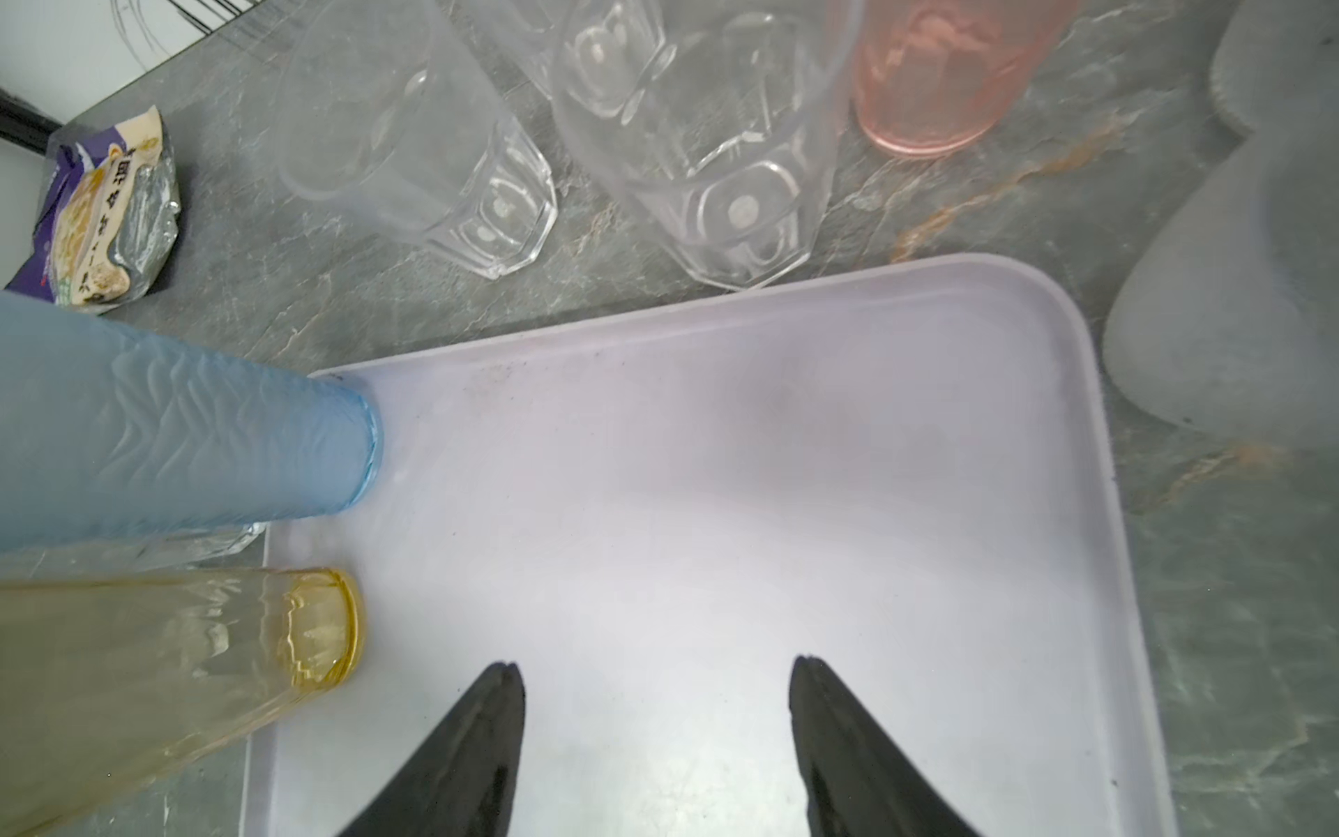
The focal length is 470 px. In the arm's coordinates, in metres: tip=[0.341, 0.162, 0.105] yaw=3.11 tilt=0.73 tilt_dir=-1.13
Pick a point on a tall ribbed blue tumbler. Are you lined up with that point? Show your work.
Tall ribbed blue tumbler: at (155, 434)
Going straight down, the gripper lands at: (749, 600)
Gap right in the picture ≈ -0.190 m
Gap up in the picture ≈ 0.055 m
Picture right, in the arm's axes = (cos(yaw), sin(yaw)) = (cos(3.11), sin(3.11)) = (-1.000, 0.032)
Picture up, in the arm's axes = (-sin(yaw), cos(yaw)) = (-0.032, -1.000)
Move = gap right × picture right + gap up × picture up = -0.190 × (-1.000, 0.032) + 0.055 × (-0.032, -1.000) = (0.188, -0.061) m
Target = tip + move = (0.341, 0.162) + (0.188, -0.061) = (0.529, 0.101) m
Length of the move = √(0.188² + (-0.061)²) = 0.198 m
Lined up (within 0.02 m)? 0.198 ≥ 0.02, so no
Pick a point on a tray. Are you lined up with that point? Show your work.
Tray: at (676, 495)
Going straight down, the gripper lands at: (749, 600)
Gap right in the picture ≈ -0.029 m
Gap up in the picture ≈ 0.037 m
Picture right, in the arm's axes = (cos(yaw), sin(yaw)) = (cos(3.11), sin(3.11)) = (-1.000, 0.032)
Picture up, in the arm's axes = (-sin(yaw), cos(yaw)) = (-0.032, -1.000)
Move = gap right × picture right + gap up × picture up = -0.029 × (-1.000, 0.032) + 0.037 × (-0.032, -1.000) = (0.028, -0.038) m
Target = tip + move = (0.341, 0.162) + (0.028, -0.038) = (0.369, 0.124) m
Length of the move = √(0.028² + (-0.038)²) = 0.047 m
Lined up (within 0.02 m)? 0.047 ≥ 0.02, so no
